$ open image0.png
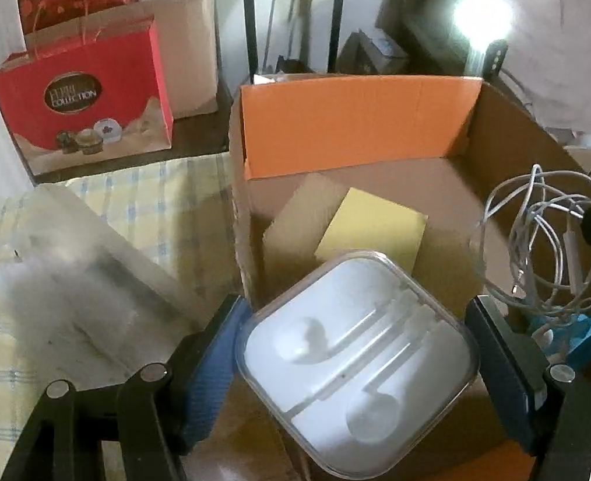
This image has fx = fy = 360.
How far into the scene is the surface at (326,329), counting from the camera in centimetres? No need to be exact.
10 centimeters
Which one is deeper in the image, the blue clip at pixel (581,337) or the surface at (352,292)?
The blue clip at pixel (581,337)
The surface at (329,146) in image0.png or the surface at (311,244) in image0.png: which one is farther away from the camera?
The surface at (329,146) in image0.png
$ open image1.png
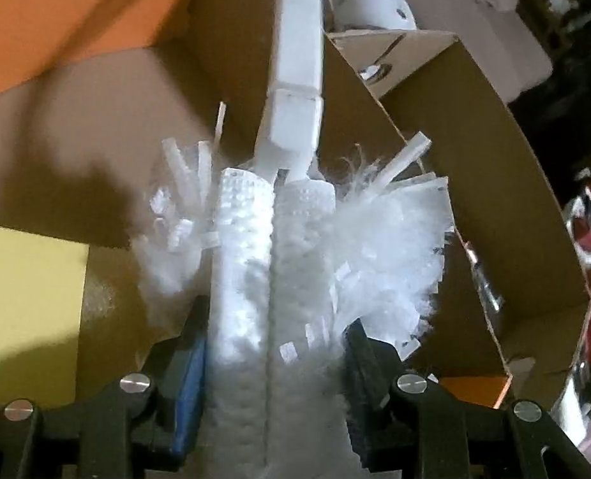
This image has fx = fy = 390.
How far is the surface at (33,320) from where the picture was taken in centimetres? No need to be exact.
10 centimeters
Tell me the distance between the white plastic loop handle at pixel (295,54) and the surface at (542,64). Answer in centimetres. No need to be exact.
196 centimeters
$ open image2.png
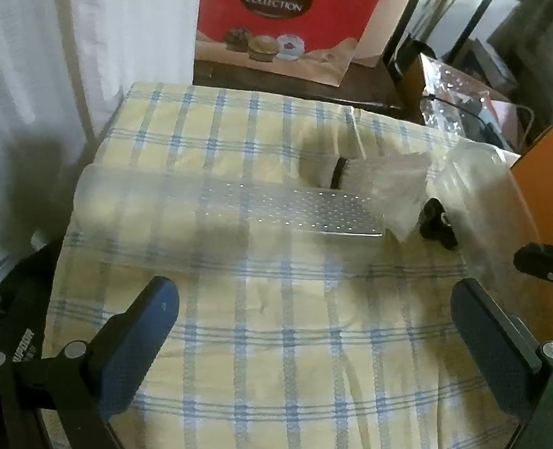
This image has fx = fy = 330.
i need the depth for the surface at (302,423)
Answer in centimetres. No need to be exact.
17 centimeters
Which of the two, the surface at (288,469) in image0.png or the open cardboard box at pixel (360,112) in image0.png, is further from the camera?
The open cardboard box at pixel (360,112) in image0.png
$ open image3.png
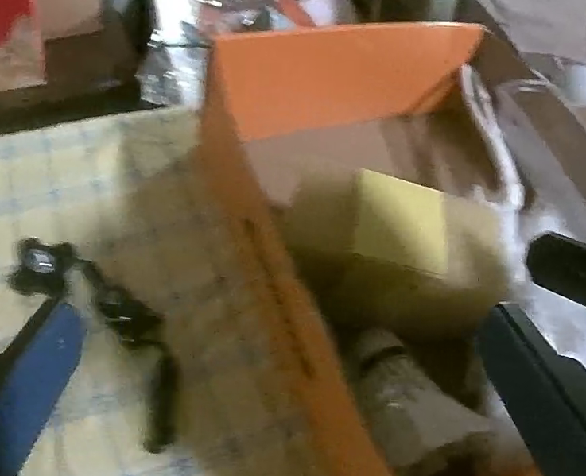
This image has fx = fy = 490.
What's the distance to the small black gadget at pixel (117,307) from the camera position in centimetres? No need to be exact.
26 centimeters
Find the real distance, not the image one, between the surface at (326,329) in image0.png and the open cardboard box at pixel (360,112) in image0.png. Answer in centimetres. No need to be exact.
24 centimeters
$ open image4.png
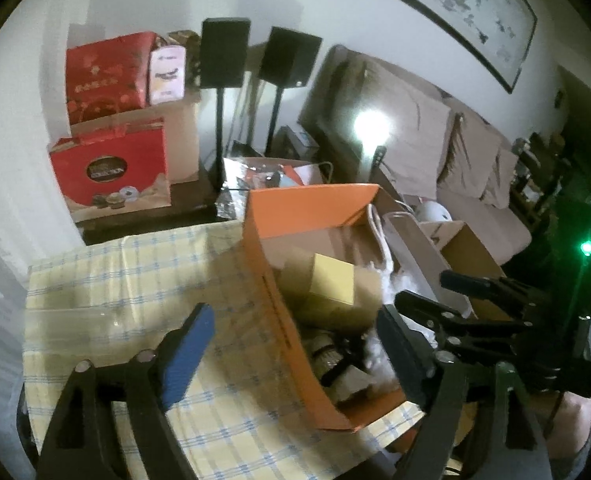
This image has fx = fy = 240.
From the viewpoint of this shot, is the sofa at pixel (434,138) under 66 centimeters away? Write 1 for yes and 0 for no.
0
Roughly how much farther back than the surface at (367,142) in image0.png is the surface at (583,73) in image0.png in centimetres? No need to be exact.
37 centimeters
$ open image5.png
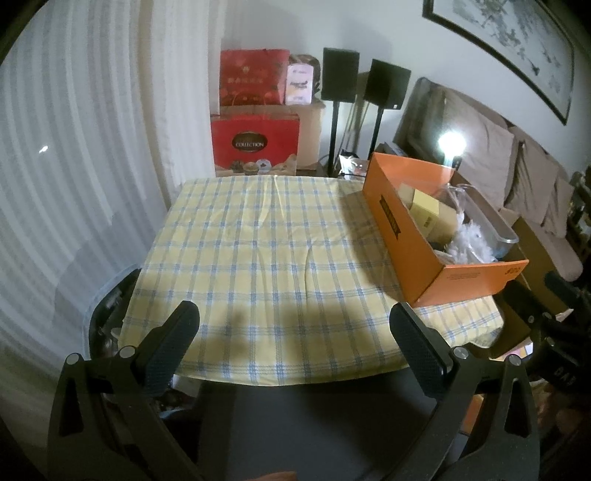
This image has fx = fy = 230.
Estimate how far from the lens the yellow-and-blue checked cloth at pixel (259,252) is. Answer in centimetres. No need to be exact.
34 centimeters
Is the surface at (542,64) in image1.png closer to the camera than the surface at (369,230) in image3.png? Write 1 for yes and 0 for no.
0
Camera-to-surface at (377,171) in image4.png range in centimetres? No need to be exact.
69 centimeters
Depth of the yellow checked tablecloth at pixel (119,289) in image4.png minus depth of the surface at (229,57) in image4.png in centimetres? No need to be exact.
-26 centimeters
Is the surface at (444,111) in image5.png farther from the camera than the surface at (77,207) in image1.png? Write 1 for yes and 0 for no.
1
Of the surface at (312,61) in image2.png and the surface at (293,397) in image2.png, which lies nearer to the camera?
The surface at (293,397) in image2.png
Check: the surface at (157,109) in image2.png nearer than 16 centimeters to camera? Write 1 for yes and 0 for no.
0
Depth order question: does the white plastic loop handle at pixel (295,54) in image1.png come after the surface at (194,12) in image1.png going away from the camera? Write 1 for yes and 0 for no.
0
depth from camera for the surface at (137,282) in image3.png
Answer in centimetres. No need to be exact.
28 centimeters
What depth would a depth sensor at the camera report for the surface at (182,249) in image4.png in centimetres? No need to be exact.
33 centimeters
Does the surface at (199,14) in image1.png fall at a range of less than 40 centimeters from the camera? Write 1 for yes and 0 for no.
1
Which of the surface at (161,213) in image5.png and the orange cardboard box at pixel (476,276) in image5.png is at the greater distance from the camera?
The surface at (161,213) in image5.png
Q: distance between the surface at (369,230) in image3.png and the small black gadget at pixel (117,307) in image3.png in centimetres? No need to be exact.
14 centimeters
